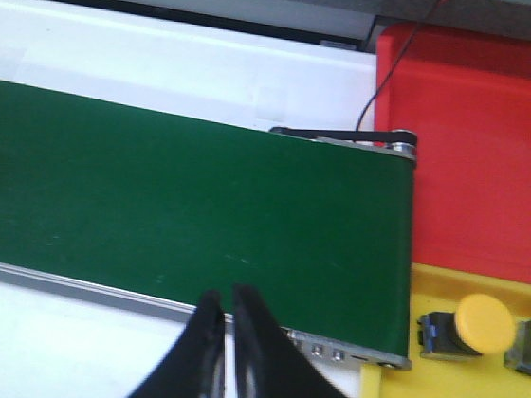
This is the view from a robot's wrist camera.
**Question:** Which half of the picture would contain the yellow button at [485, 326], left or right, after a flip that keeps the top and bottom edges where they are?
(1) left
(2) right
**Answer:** 1

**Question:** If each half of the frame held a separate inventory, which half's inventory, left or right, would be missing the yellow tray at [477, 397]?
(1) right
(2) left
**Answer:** 2

